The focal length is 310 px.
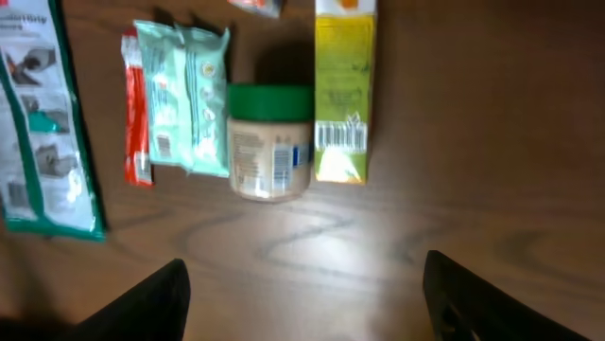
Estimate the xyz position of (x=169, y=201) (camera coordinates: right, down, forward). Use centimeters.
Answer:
(-13.8, 3.4, 32.6)

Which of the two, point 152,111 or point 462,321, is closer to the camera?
point 462,321

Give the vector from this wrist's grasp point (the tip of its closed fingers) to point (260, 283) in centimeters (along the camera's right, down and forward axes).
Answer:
(-4.3, 9.0, 23.9)

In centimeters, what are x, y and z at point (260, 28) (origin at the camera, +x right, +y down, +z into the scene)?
(-3.2, -11.6, 25.3)

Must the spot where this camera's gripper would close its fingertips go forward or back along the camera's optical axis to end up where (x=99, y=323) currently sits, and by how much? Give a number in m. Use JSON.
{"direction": "back", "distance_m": 0.034}

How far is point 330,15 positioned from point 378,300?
26.5 centimetres

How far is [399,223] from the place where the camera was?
11.01 inches

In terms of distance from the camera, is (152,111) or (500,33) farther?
(152,111)

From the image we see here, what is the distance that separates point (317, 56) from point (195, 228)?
227 millimetres

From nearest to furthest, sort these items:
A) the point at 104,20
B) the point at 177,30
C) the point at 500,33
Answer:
1. the point at 500,33
2. the point at 177,30
3. the point at 104,20

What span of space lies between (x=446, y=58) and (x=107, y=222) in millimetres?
385

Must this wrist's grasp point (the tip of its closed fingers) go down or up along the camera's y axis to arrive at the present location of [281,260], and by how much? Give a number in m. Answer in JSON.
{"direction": "down", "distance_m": 0.059}

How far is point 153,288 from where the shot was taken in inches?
2.94

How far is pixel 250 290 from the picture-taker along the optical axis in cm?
34.0

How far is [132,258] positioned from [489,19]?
0.422 meters

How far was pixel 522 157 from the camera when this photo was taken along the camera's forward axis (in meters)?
0.241

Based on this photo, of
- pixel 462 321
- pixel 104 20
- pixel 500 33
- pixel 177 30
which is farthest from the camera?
pixel 104 20

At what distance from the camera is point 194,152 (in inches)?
11.06

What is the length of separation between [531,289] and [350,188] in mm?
186

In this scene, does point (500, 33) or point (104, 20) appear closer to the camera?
point (500, 33)

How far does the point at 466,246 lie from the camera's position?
0.896 ft

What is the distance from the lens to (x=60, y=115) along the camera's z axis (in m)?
0.304

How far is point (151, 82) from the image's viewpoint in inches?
10.15

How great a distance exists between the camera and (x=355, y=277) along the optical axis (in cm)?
30.7

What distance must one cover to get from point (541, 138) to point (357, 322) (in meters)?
0.241

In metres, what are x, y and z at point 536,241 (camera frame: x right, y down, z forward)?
(0.202, 0.061, 0.259)

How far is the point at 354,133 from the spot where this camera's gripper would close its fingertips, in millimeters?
131
